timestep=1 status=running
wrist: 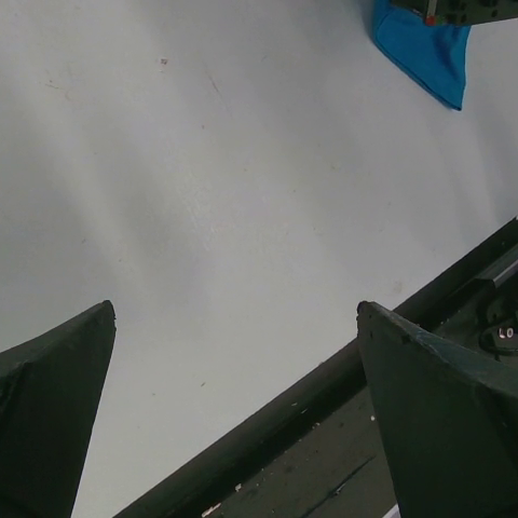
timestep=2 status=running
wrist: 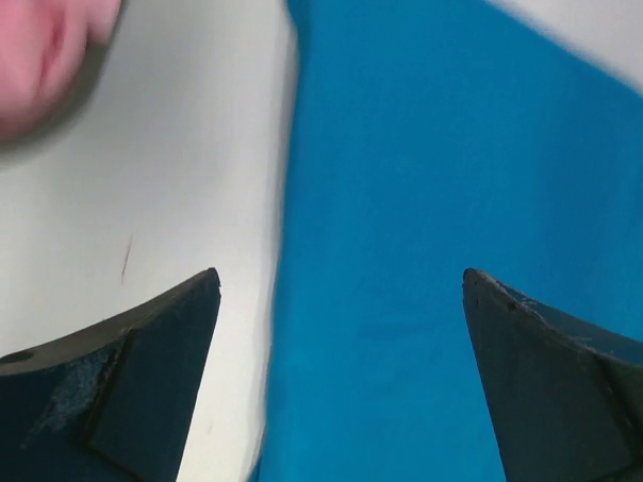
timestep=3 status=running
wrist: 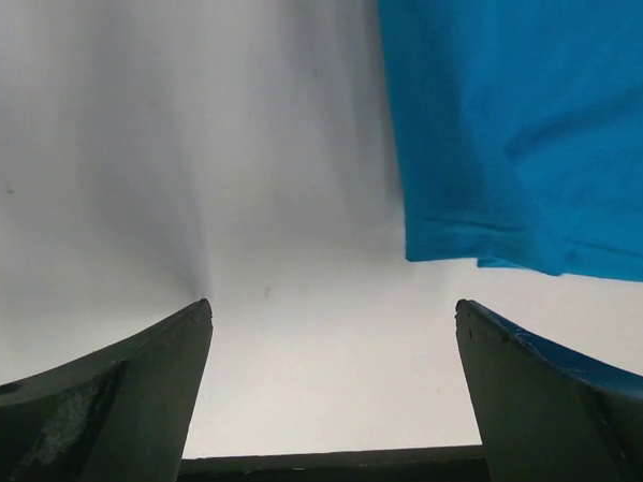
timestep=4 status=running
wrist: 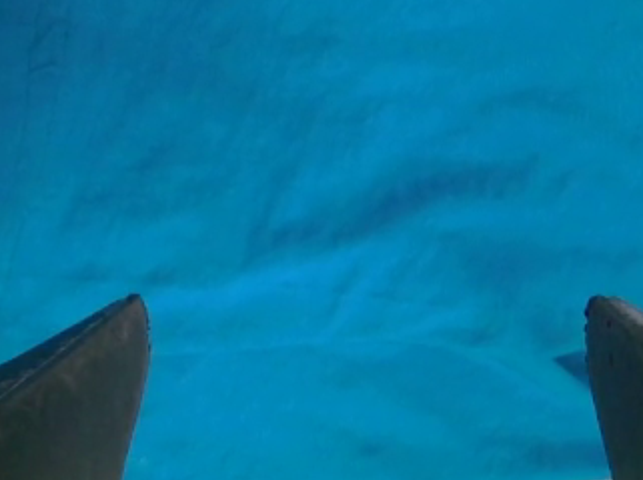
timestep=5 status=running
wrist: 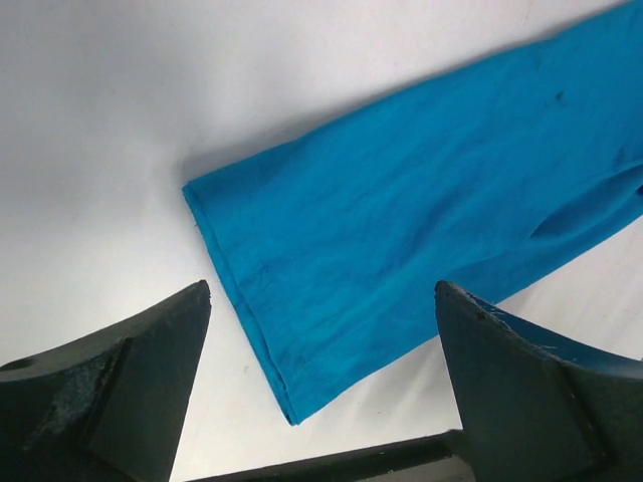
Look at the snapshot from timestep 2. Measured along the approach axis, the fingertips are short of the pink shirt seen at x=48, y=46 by 4 inches.
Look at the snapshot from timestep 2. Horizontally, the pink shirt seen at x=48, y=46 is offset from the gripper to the left.
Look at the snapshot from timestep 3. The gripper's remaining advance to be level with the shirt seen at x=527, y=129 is 2 inches.
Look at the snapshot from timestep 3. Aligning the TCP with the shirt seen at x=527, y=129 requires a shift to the right.
